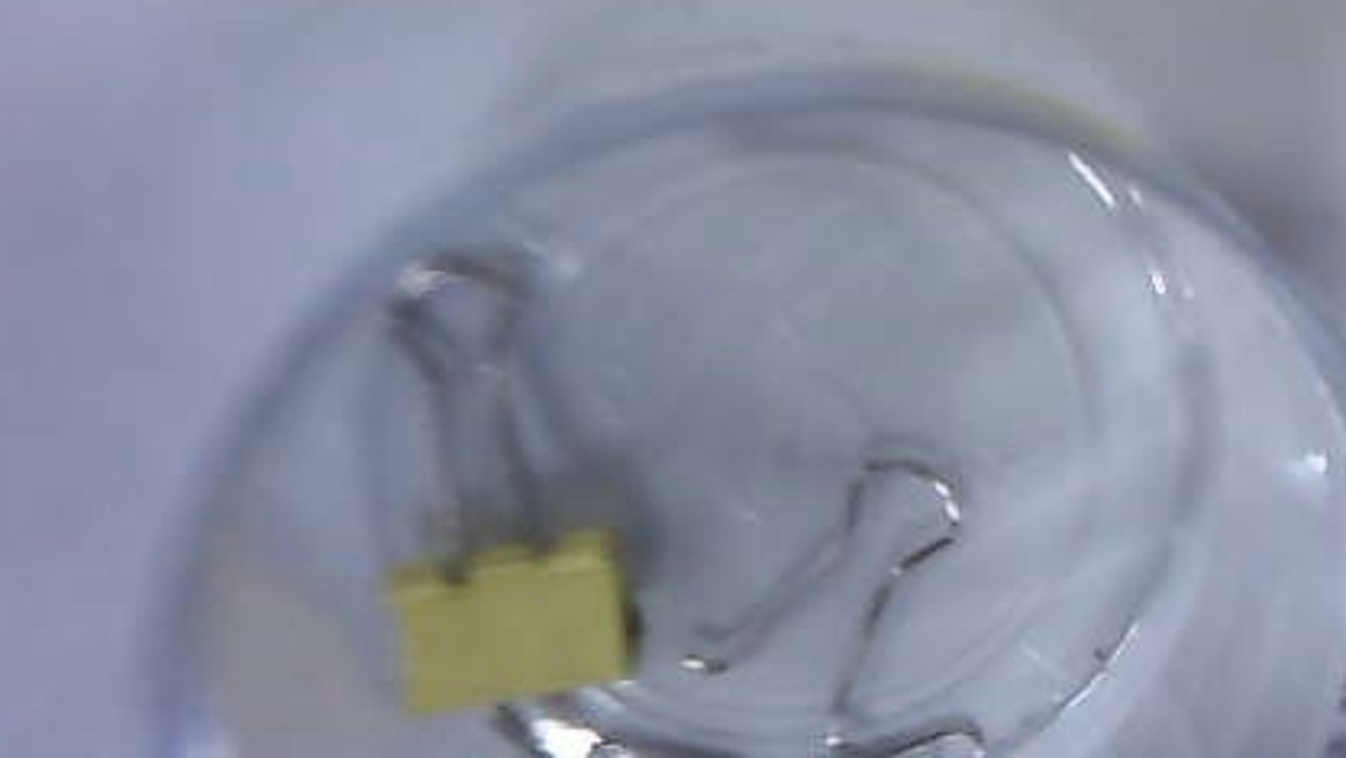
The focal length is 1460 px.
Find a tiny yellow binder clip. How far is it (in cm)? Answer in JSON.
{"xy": [505, 617], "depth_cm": 16.0}
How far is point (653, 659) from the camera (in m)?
0.177
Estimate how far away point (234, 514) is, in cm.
16.8
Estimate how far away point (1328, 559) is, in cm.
18.4
